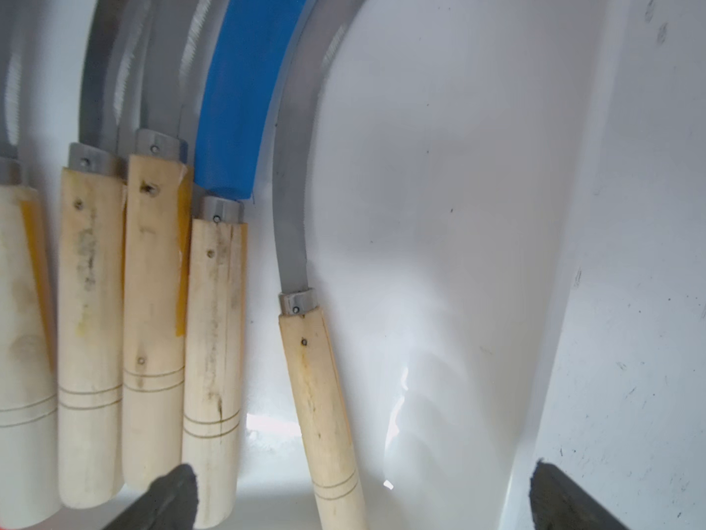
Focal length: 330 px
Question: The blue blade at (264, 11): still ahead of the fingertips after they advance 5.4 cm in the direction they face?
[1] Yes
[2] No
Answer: [1] Yes

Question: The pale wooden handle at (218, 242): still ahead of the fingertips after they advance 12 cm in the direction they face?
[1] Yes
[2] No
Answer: [2] No

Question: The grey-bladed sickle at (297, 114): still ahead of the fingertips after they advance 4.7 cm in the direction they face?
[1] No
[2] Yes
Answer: [2] Yes

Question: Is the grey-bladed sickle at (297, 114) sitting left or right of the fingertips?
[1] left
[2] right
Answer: [1] left

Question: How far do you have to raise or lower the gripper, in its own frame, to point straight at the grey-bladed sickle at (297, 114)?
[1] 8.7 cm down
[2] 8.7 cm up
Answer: [2] 8.7 cm up

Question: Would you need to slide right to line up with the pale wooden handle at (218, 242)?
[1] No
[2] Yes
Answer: [1] No

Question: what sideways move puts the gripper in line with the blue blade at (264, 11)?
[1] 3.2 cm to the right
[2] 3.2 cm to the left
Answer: [2] 3.2 cm to the left

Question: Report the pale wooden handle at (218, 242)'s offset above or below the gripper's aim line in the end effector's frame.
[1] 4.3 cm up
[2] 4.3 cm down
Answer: [1] 4.3 cm up

